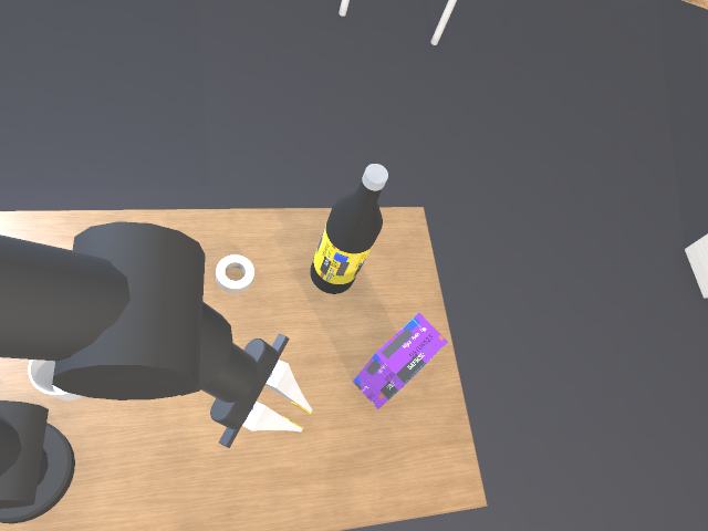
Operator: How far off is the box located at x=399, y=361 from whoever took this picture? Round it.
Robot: 85cm
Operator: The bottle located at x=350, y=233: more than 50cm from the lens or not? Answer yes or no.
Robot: yes
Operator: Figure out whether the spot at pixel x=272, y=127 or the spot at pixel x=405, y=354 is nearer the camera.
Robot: the spot at pixel x=405, y=354
